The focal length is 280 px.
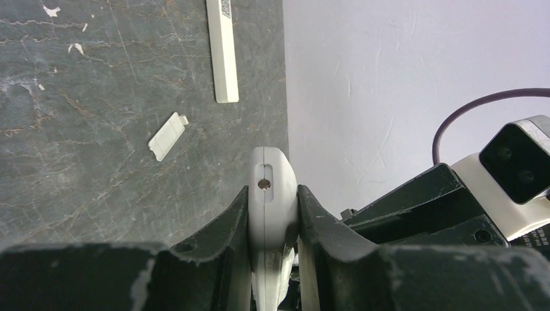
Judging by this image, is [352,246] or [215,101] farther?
[215,101]

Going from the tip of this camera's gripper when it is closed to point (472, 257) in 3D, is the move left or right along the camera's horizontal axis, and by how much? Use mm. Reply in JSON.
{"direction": "right", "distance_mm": 25}

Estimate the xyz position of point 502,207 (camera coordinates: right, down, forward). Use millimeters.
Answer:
(147, 33, 183)

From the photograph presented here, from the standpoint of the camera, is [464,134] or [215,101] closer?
[215,101]

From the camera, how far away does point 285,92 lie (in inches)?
29.49

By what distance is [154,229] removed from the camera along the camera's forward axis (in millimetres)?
271

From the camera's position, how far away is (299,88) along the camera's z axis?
2.559 ft

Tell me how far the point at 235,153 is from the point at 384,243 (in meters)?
0.29

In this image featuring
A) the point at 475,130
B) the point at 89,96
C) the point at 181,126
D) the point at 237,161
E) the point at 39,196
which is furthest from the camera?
the point at 475,130

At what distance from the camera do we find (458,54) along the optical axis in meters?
0.67

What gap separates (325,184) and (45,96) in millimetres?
688

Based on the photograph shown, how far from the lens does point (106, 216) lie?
220mm

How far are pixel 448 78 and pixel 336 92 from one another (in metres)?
0.27

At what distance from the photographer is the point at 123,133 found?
0.24 metres

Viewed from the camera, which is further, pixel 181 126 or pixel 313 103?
pixel 313 103

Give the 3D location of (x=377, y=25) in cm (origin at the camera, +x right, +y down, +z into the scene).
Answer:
(25.1, -33.5, 71.1)

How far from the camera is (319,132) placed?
2.564 feet

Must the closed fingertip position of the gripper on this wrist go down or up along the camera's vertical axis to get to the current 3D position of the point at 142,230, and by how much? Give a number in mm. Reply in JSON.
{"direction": "down", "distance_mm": 50}

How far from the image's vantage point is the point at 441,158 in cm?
70.7

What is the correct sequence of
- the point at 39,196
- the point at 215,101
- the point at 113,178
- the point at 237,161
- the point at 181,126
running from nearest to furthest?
the point at 39,196 → the point at 113,178 → the point at 181,126 → the point at 215,101 → the point at 237,161

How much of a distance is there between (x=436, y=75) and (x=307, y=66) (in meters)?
0.32

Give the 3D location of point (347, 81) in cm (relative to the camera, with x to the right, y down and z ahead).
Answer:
(18.1, -20.1, 74.7)

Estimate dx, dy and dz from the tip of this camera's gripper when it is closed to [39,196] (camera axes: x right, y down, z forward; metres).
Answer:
(-0.149, 0.007, 0.025)

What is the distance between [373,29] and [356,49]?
6.3 cm

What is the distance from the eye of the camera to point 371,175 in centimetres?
75.9

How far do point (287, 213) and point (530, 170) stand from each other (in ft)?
0.53

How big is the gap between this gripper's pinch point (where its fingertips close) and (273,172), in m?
0.04
